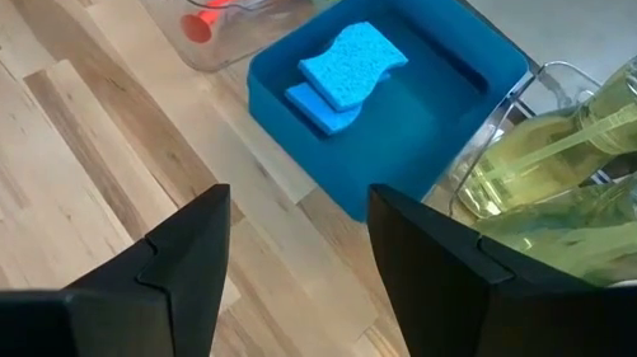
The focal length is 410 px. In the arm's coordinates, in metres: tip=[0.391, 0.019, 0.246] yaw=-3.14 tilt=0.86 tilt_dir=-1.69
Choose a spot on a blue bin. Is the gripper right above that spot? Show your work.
Blue bin: pixel (429, 107)
Going straight down, the gripper lands at: (235, 299)
Gap right in the picture ≈ 0.209 m
Gap up in the picture ≈ 0.205 m
Picture right, in the arm's axes = (cos(yaw), sin(yaw)) = (cos(-3.14), sin(-3.14)) = (-1.000, -0.002)
Picture up, in the arm's axes = (-sin(yaw), cos(yaw)) = (0.002, -1.000)
Move = gap right * picture right + gap up * picture up = 0.209 * (-1.000, -0.002) + 0.205 * (0.002, -1.000) = (-0.209, -0.205) m
New position = tip + move = (0.391, 0.019) + (-0.209, -0.205) = (0.182, -0.186) m
Length of the move = sqrt((-0.209)^2 + (-0.205)^2) = 0.293 m
Lined up (within 0.02 m)? 0.293 >= 0.02, so no
